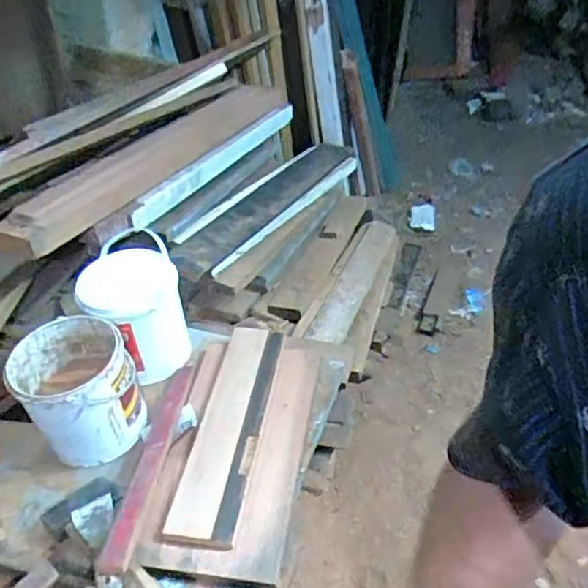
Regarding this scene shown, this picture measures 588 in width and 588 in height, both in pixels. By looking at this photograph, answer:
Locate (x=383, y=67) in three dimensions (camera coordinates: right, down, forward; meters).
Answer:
(0.423, -1.068, 2.697)

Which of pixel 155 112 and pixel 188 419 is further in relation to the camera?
pixel 155 112

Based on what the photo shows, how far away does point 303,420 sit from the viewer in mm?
1039

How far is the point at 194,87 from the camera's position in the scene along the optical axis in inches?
58.83

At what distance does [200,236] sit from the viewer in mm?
1291

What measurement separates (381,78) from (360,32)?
40.1 cm

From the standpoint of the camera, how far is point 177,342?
114.4 centimetres

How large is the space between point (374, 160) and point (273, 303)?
1538mm

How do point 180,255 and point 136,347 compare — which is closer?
point 136,347

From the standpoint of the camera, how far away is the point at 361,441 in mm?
1610

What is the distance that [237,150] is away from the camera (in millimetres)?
1522

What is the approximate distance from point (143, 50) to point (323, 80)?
0.867 meters

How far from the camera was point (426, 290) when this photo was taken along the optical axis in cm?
224.0

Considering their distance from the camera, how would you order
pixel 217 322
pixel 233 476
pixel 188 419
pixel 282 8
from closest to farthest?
pixel 233 476
pixel 188 419
pixel 217 322
pixel 282 8

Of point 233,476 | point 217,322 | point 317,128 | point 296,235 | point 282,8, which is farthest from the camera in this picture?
point 317,128

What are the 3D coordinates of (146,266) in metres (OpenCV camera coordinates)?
(-0.284, -0.053, 1.102)

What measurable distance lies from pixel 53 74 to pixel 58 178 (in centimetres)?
33.7

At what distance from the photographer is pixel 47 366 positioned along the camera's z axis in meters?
1.026

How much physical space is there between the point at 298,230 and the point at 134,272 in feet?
1.806

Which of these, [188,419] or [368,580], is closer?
[188,419]

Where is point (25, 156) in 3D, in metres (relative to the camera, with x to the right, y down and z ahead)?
(-0.500, -0.255, 1.064)

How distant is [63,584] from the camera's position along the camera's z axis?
2.741 feet

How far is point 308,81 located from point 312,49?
0.107 meters
